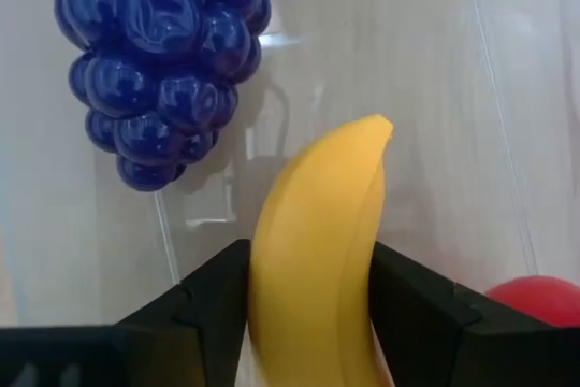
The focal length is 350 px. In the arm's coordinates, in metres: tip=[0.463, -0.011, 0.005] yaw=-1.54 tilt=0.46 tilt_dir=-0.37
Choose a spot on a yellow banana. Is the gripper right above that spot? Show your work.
Yellow banana: at (319, 220)
Spot straight below the gripper: (307, 257)
Offset right in the image ≈ -0.005 m (measured in the arm's xy plane; from this camera angle, the point appears right of the landing spot)
Offset up in the image ≈ 0.011 m
Image right, in the arm's axes = (cos(yaw), sin(yaw)) = (cos(-1.54), sin(-1.54)) = (0.031, -1.000)
Image up, in the arm's axes = (-sin(yaw), cos(yaw)) = (1.000, 0.031)
Move = offset right × image right + offset up × image up = -0.005 × (0.031, -1.000) + 0.011 × (1.000, 0.031) = (0.011, 0.005) m
New position = tip + move = (0.463, -0.011) + (0.011, 0.005) = (0.474, -0.006) m
Length of the move = √(0.011² + 0.005²) = 0.012 m
Lined up (within 0.02 m)? 0.012 < 0.02, so yes
